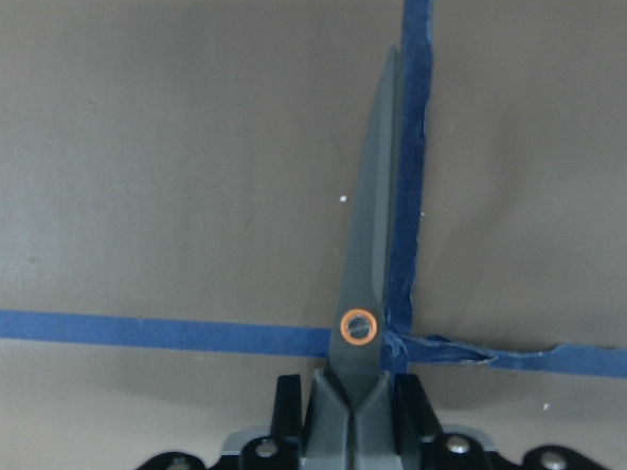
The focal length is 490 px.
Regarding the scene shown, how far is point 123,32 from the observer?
15.6cm

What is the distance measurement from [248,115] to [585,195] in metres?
0.111

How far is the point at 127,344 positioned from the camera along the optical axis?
169 mm

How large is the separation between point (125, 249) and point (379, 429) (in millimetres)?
99

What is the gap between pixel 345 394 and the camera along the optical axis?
14.0 centimetres

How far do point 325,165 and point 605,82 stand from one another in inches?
3.57

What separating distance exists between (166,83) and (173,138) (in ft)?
0.058

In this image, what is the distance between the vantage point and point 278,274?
6.45 inches

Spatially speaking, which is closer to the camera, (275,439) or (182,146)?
(275,439)

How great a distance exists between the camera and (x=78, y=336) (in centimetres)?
17.0

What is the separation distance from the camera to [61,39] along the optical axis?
0.157 metres

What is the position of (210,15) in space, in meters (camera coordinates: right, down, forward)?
(-0.033, -0.070, 0.154)

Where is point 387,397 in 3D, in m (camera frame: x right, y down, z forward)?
(0.020, 0.045, 0.137)

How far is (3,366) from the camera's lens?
0.565 feet

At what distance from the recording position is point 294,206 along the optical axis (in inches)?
6.33

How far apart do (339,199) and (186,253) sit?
0.178 ft

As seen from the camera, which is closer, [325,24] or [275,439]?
[275,439]

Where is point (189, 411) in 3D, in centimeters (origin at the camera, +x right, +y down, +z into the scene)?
(-4.3, 6.2, 17.1)

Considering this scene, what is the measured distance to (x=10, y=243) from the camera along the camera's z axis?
16.7cm

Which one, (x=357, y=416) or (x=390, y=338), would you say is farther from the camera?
(x=390, y=338)

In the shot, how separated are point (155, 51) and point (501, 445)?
0.175m
